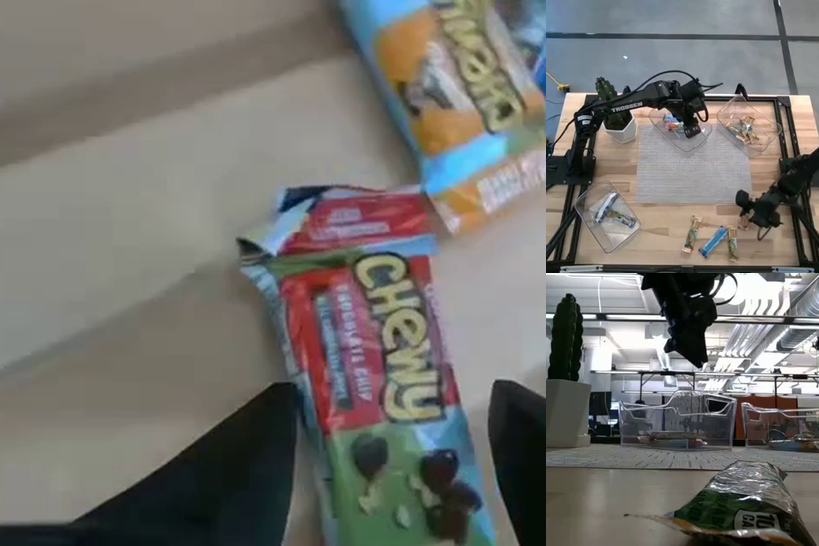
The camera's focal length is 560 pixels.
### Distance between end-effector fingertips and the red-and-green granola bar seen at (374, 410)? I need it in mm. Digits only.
10

